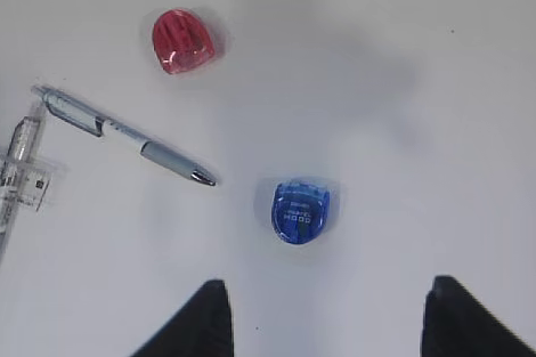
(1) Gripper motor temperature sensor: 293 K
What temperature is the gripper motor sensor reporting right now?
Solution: The gripper motor temperature sensor is reporting 293 K.
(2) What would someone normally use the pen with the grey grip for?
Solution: It is normally used for writing or drawing on paper.
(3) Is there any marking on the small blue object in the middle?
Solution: Yes, it has some small, pale lettering printed on its top.
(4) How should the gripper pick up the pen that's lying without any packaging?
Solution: Close the fingers gently across the middle of its barrel, so that it doesn't roll or slip away.
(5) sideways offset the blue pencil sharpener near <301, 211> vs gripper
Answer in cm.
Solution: 1.1 left
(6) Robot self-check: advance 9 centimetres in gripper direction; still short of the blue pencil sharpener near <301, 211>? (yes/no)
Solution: Yes
